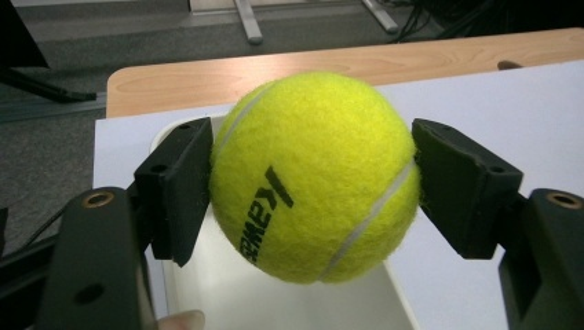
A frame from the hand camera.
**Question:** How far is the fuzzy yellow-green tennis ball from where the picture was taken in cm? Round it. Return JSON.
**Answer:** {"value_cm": 6}

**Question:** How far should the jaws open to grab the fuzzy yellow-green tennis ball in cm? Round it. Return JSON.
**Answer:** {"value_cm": 5}

